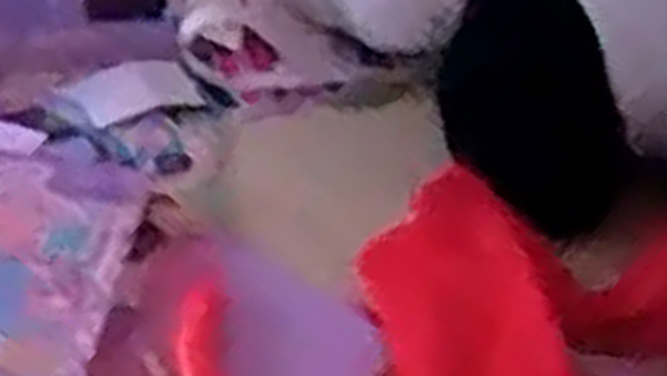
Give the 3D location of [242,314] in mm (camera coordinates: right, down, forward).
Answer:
(-39, 55, 648)

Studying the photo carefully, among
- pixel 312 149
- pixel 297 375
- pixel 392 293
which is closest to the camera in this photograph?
pixel 297 375

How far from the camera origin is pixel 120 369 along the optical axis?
638 millimetres

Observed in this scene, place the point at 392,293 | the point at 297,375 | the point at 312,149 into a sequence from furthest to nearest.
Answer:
1. the point at 312,149
2. the point at 392,293
3. the point at 297,375

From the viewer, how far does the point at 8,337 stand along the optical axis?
24.80 inches

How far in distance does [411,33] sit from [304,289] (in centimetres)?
19.7

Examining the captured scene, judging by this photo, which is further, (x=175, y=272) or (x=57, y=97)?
(x=57, y=97)

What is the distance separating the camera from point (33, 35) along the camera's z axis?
0.818 meters

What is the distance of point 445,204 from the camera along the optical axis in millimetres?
709

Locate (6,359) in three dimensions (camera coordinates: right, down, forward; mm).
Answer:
(-133, 70, 620)

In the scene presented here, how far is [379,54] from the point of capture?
0.811 m

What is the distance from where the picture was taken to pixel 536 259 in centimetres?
66.1

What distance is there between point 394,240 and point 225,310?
9.6 centimetres

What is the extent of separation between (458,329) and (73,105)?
0.265 m

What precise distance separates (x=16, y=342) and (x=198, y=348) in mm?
75

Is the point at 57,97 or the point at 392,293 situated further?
the point at 57,97

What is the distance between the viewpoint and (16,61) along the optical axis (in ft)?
2.640

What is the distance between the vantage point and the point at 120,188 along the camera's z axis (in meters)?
0.718

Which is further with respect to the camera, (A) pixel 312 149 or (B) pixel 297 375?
(A) pixel 312 149

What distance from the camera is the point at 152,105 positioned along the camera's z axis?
2.599 feet

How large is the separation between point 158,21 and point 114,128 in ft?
0.228

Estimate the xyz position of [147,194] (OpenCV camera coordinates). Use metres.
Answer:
(-0.090, 0.003, 0.719)

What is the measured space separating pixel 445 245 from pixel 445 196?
3.4 cm
